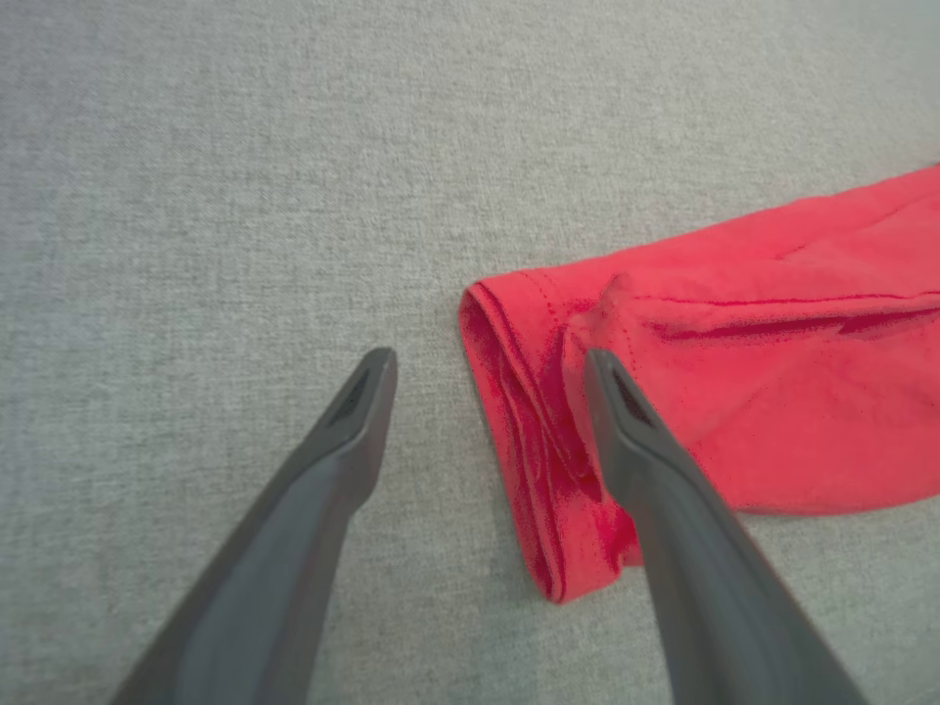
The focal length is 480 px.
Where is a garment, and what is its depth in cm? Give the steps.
Pixel: (849, 388)
Edges: (766, 211), (852, 511)
Span in pixels = √((852 − 766)² + (511 − 211)²) = 312 px
Real span ≈ 11.1 cm
Distance = focal length × real span ÷ span in pixels = 480 × 11.1 ÷ 312 = 17.1 cm
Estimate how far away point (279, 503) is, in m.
0.067
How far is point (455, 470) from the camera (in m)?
0.129
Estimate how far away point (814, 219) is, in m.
0.186
